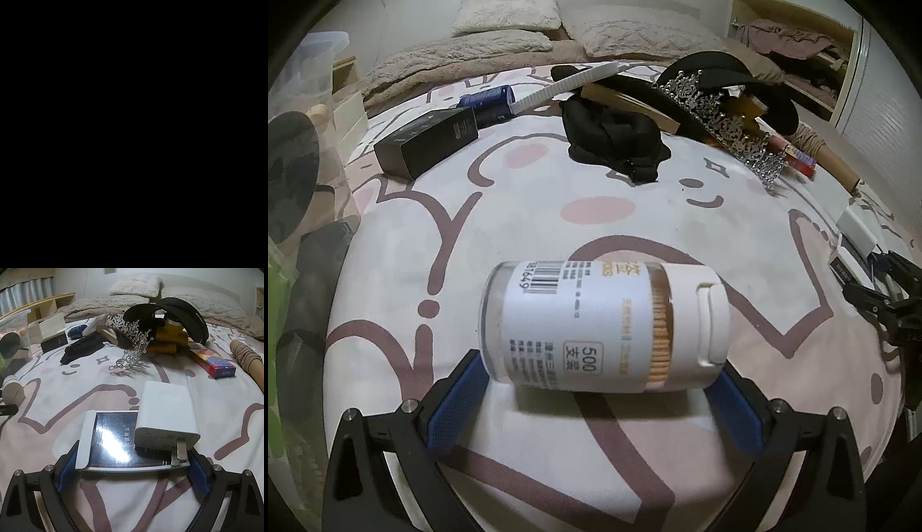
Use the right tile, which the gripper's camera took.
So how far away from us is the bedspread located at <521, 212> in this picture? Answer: 16.1 cm
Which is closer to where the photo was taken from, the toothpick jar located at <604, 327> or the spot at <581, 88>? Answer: the toothpick jar located at <604, 327>
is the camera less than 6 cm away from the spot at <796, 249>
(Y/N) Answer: N
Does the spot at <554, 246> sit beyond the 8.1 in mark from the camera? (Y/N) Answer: N
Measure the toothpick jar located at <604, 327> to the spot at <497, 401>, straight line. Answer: 6.1 cm
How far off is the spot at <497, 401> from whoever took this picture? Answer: 9.3 cm
